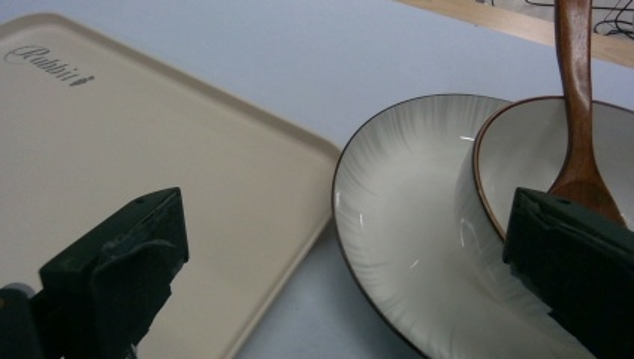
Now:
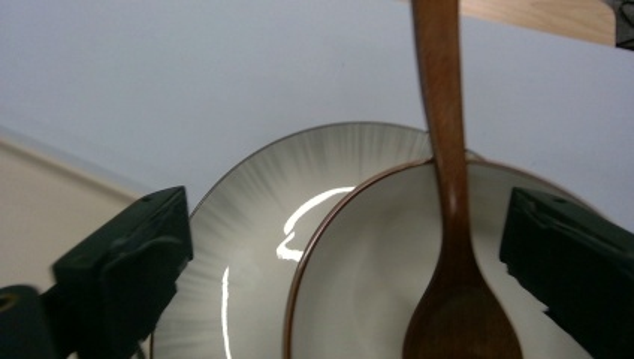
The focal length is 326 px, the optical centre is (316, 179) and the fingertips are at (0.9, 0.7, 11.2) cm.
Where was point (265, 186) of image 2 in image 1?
[400, 133]
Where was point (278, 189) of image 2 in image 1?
[409, 137]
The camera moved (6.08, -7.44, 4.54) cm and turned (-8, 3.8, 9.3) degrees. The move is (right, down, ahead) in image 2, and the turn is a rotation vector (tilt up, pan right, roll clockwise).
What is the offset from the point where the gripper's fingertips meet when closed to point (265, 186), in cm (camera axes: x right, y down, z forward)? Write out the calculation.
Same point in image 1: (400, 133)
Lens distortion: small
Corrected for the turn = (400, 133) rotated by (8, -3.8, -9.3) degrees = (367, 75)
Disparity in y = 75 - 186 = -111 px
Pixels from centre = 75 - 179 = -104 px
Depth = (focal length * move down - pixels from centre * move ahead) / disparity = (326 * (-7.44) - (-104) * 4.54) / (-111) = (-2425.44 - (-472.16)) / (-111) = -1953.28 / (-111) = 17.6 cm
Right of the camera = (x - centre x) * depth / focal length = (265 - 316) * 17.6 / 326 = -2.8 cm
Down from the camera = (y - centre y) * depth / focal length = (186 - 179) * 17.6 / 326 = 0.4 cm
Offset = (right, down, depth) - fingertips = (-2.8, 0.4, 17.6) - (0.9, 0.7, 11.2) = (-3.7, -0.3, 6.4) cm
Would closing now pinch that exact spot? no
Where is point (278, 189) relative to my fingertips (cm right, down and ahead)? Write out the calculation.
Same point in image 1: (409, 137)
Lens distortion: small
Corrected for the turn = (409, 137) rotated by (8, -3.8, -9.3) degrees = (377, 78)
Disparity in y = 78 - 189 = -111 px
Pixels from centre = 78 - 179 = -101 px
Depth = (focal length * move down - pixels from centre * move ahead) / disparity = (326 * (-7.44) - (-101) * 4.54) / (-111) = (-2425.44 - (-458.54)) / (-111) = -1966.9 / (-111) = 17.7 cm
Right of the camera = (x - centre x) * depth / focal length = (278 - 316) * 17.7 / 326 = -2.1 cm
Down from the camera = (y - centre y) * depth / focal length = (189 - 179) * 17.7 / 326 = 0.5 cm
Offset = (right, down, depth) - fingertips = (-2.1, 0.5, 17.7) - (0.9, 0.7, 11.2) = (-3.0, -0.2, 6.5) cm
Would closing now pinch that exact spot? no
